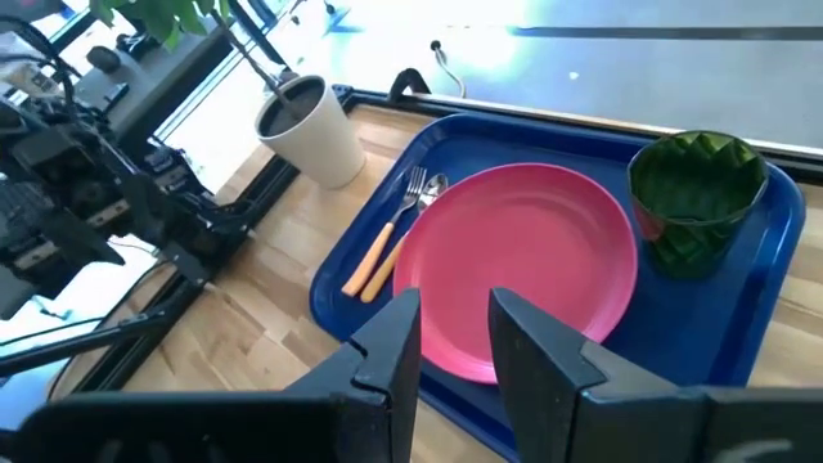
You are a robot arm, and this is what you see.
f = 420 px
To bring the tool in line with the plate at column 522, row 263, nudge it right.
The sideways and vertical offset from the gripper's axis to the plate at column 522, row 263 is 4.0 in right and 5.3 in down.
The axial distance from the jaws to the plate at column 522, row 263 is 12.5 in.
